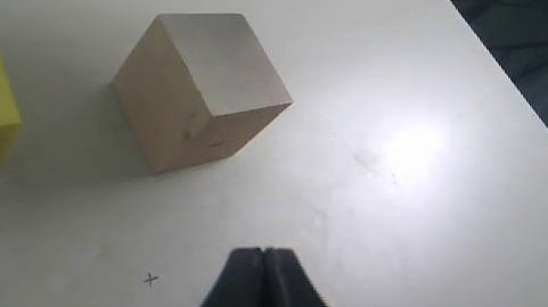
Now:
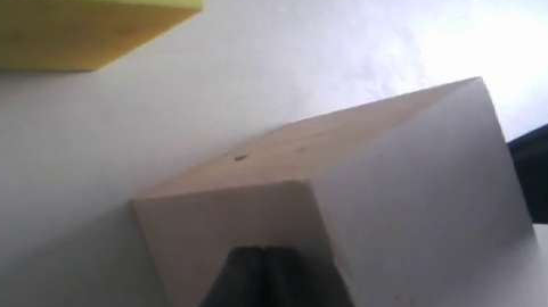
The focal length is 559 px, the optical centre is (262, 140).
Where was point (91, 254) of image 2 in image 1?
[3, 267]
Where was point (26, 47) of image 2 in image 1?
out of view
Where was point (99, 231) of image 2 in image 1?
[6, 256]
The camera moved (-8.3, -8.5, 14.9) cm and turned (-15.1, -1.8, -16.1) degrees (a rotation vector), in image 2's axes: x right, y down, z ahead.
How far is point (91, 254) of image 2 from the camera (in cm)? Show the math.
Match in image 1: (3, 267)
Lens distortion: small
Without the rotation = (3, 267) rotated by (15.1, 1.8, 16.1) degrees = (22, 46)
Disparity in y = 46 − 254 = -208 px
Pixels from centre = 46 − 140 = -94 px
Depth = (focal length × move down − pixels from centre × move ahead) ÷ disparity = (559 × (-8.5) − (-94) × 14.9) ÷ (-208) = (-4751.5 − (-1400.6)) ÷ (-208) = -3350.9 ÷ (-208) = 16.1 cm
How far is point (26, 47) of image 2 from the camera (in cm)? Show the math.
Match in image 1: out of view, so can't triangulate
Depth by eye ≈ 13.3 cm
